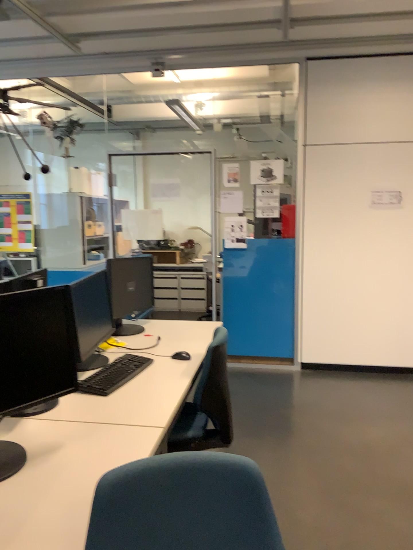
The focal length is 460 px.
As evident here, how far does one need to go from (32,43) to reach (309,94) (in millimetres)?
2372

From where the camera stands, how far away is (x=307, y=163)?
13.6 ft

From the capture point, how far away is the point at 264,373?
427 cm

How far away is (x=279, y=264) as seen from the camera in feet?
14.2

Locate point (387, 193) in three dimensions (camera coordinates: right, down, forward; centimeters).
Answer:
(160, -71, 407)

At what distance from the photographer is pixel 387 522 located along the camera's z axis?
2207 millimetres

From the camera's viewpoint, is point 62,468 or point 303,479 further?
point 303,479

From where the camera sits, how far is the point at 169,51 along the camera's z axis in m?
3.76

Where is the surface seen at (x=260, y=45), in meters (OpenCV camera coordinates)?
(0.42, -1.81, 3.63)

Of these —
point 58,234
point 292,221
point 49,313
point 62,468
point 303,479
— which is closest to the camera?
point 62,468

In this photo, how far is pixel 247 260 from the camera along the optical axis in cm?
439

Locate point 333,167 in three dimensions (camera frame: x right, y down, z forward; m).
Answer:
(1.13, -0.95, 4.12)

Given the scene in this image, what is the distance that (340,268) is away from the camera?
4.23 meters

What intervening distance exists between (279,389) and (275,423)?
0.69 meters

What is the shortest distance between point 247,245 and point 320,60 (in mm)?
1738

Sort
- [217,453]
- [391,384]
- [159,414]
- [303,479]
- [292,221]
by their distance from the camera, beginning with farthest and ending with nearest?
[292,221] → [391,384] → [303,479] → [159,414] → [217,453]

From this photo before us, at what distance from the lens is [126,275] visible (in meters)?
2.90

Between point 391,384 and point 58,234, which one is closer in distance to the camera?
point 391,384

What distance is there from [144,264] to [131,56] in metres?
1.90

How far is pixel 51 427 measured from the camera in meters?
1.63

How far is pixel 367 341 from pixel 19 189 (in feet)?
12.4

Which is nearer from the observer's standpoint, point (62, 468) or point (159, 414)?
point (62, 468)

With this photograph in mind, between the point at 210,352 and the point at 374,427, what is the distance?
5.47 feet
